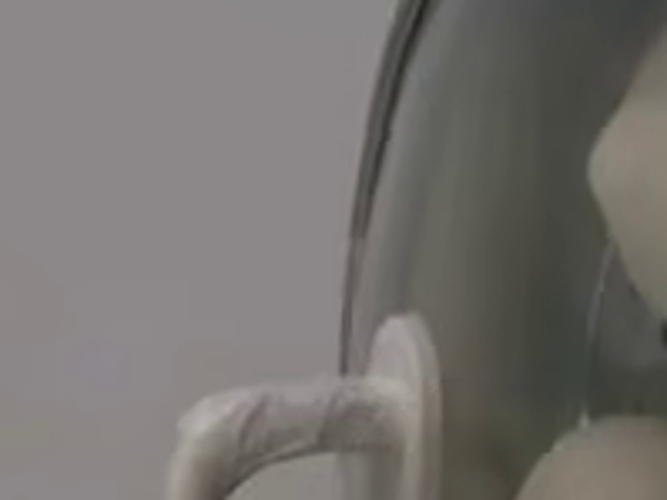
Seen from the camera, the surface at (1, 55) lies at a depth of 21 inches.
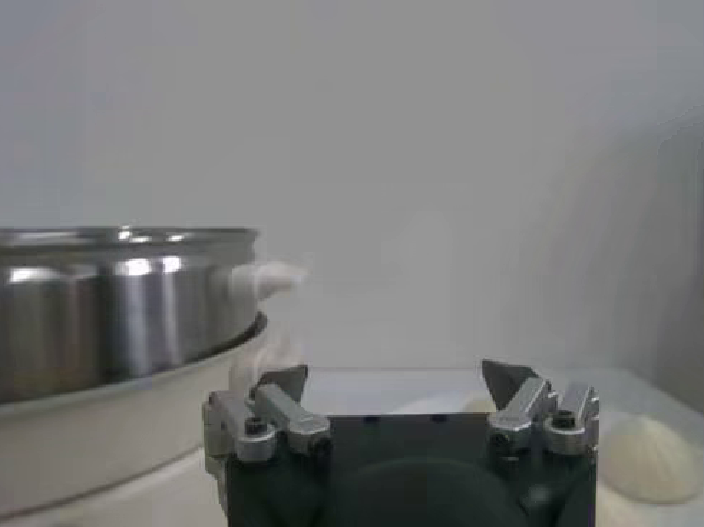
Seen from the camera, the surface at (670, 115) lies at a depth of 27 inches.
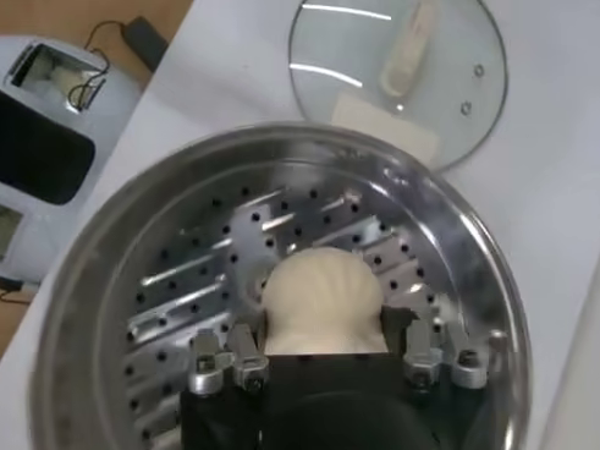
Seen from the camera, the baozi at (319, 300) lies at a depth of 9 inches.
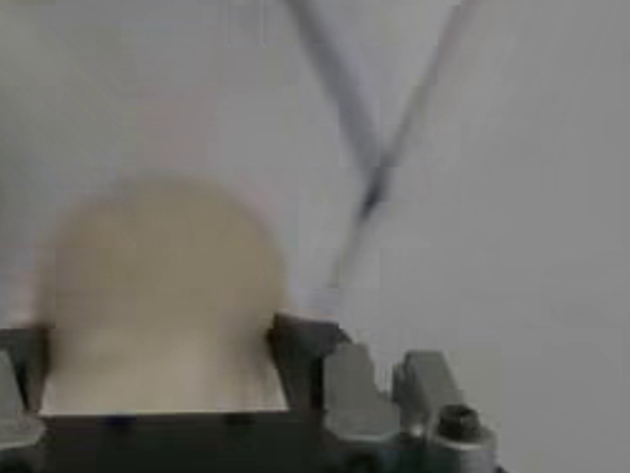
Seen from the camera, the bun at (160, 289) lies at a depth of 9 inches.
